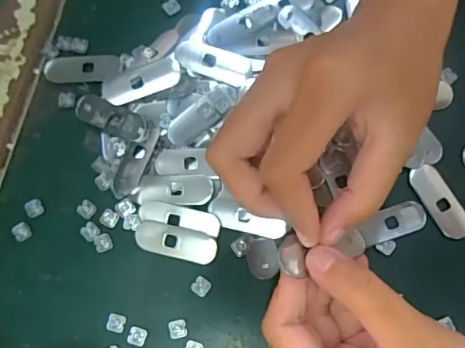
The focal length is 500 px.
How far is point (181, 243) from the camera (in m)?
0.30
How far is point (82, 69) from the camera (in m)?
0.32
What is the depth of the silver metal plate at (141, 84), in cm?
31.4
